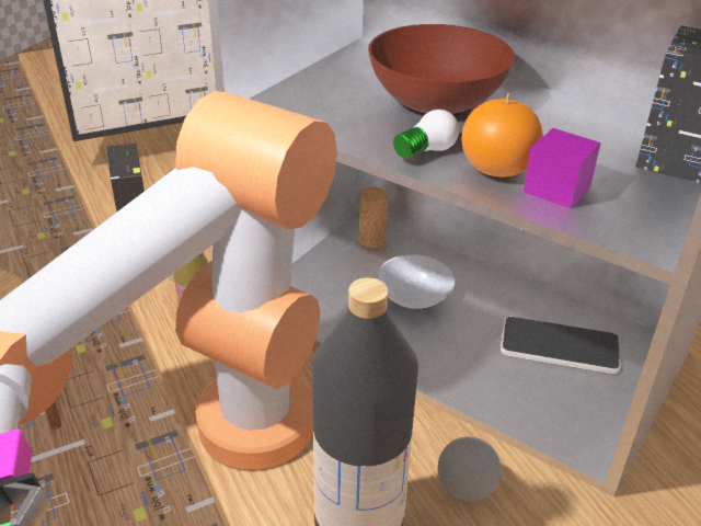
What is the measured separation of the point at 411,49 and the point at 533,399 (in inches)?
17.13

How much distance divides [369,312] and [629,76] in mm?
473

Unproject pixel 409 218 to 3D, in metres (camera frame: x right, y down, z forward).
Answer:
(0.086, -0.065, 1.191)

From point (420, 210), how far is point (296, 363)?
16.49 inches

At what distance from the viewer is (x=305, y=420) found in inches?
34.62

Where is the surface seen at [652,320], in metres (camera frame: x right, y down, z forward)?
(0.386, 0.074, 1.035)

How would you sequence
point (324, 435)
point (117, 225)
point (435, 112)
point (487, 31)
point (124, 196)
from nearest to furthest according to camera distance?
point (324, 435)
point (117, 225)
point (435, 112)
point (487, 31)
point (124, 196)

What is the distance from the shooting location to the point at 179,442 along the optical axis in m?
2.01

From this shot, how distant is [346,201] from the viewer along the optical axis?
1205mm

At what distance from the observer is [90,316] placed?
74.7 centimetres

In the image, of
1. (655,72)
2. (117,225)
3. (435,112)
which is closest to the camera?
(117,225)

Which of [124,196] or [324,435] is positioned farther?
[124,196]

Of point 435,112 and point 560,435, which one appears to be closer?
point 435,112

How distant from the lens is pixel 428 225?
1175 mm

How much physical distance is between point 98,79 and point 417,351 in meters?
0.64

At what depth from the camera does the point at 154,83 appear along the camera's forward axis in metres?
1.26

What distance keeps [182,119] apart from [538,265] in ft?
2.02

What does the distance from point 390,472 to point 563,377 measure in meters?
0.35

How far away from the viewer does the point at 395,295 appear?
3.547 ft

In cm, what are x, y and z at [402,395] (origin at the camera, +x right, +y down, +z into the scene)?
(4.2, 10.5, 64.6)

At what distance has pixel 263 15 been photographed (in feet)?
2.93

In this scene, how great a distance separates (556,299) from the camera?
108.7 centimetres
